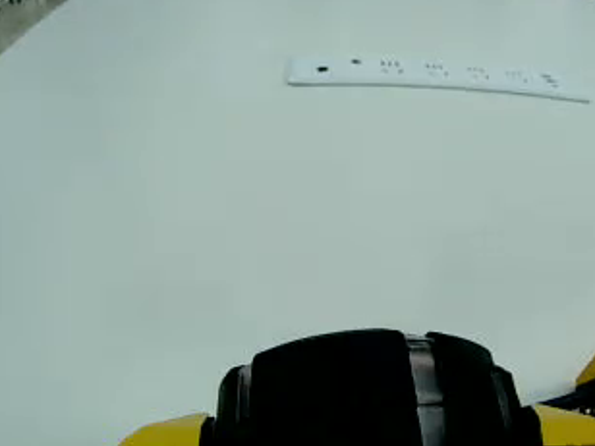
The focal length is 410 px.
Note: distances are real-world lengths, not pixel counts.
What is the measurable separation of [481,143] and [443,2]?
354 mm

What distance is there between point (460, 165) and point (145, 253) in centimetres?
20.3

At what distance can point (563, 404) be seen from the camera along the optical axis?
13.5cm

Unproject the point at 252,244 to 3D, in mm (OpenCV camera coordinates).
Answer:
(-24, 11, 216)

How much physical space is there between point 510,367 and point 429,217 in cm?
9.8

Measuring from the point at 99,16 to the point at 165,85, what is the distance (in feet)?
1.01

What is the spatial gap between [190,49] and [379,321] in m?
0.34

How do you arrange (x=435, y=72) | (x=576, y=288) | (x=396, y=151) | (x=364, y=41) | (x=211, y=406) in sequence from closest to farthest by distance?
1. (x=211, y=406)
2. (x=576, y=288)
3. (x=396, y=151)
4. (x=435, y=72)
5. (x=364, y=41)

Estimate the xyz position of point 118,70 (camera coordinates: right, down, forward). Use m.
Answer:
(-0.188, -0.149, 0.369)

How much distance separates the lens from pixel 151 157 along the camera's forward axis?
26.9cm

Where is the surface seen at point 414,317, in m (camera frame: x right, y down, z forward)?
(0.053, 0.045, 0.182)

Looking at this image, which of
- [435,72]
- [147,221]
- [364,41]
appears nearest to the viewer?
[147,221]

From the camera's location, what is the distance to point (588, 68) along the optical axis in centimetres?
38.2

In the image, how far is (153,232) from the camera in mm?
224

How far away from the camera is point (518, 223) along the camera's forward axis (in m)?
0.22

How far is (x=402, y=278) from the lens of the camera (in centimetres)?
19.6

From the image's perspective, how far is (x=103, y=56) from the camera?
39.7 centimetres

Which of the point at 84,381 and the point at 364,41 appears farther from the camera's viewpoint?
the point at 364,41

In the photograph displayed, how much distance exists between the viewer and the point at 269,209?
0.764 feet

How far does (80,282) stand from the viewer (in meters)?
0.20

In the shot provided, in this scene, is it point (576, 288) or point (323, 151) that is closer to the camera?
point (576, 288)

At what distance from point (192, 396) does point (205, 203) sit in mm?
113
